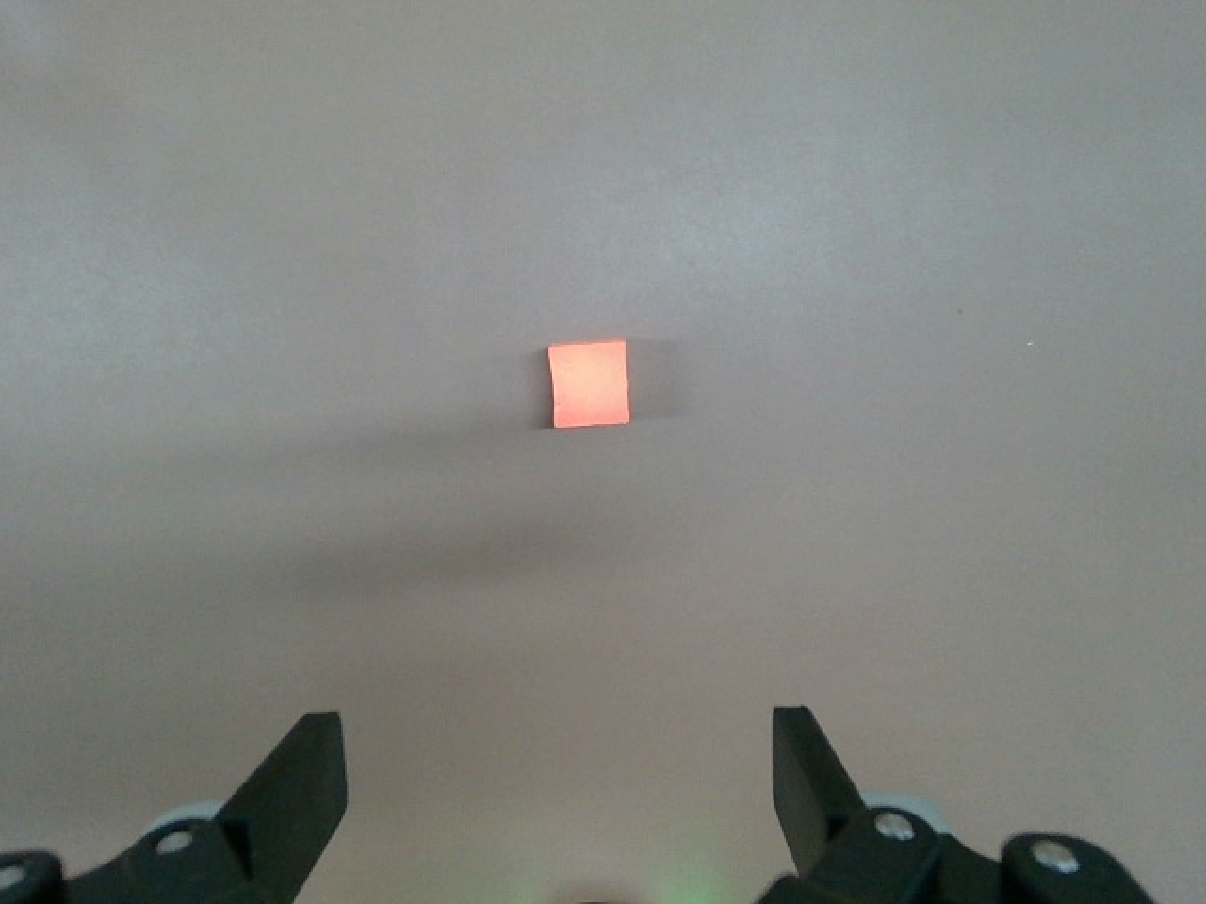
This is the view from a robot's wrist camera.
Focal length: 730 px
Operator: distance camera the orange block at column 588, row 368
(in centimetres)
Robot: 55.8
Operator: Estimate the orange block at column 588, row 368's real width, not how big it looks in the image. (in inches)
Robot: 2.2
